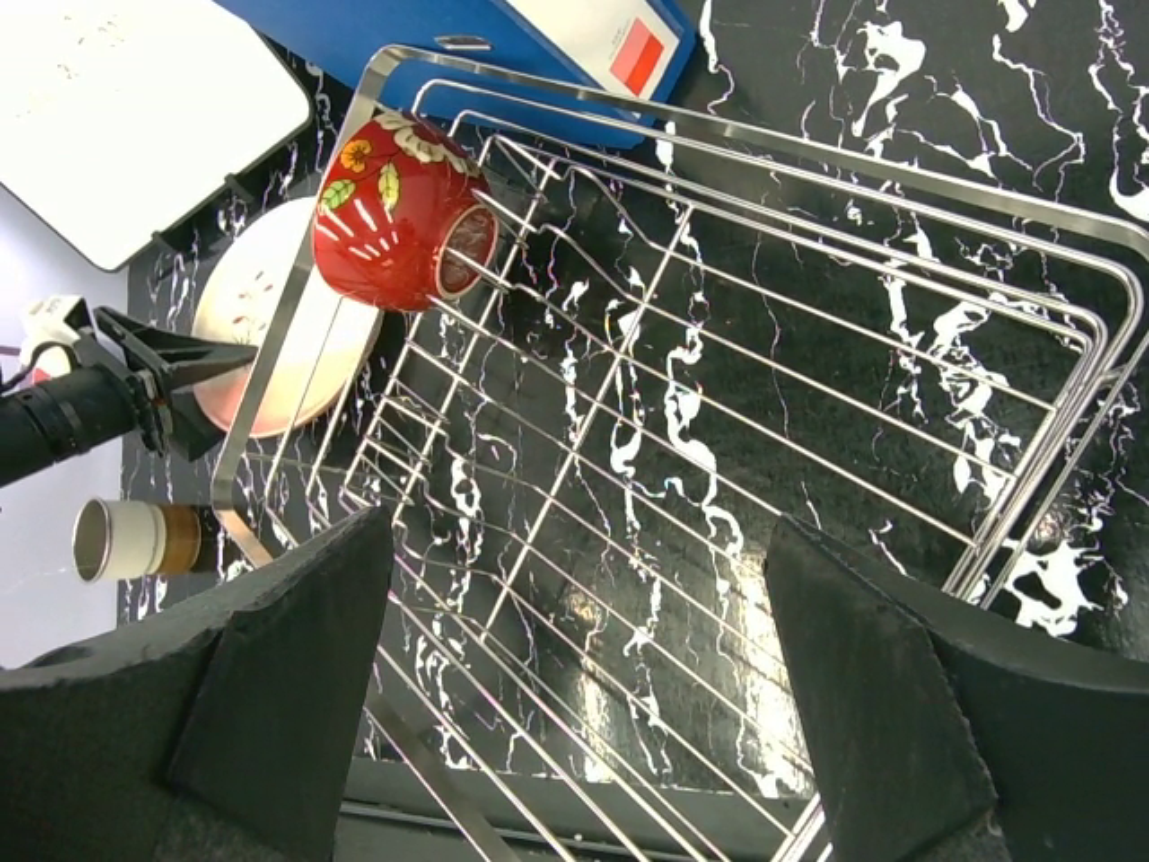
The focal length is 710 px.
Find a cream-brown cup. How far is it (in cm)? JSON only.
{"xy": [126, 536], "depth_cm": 61.2}
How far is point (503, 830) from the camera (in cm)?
42.7
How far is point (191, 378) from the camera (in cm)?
51.8
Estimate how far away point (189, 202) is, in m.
0.698
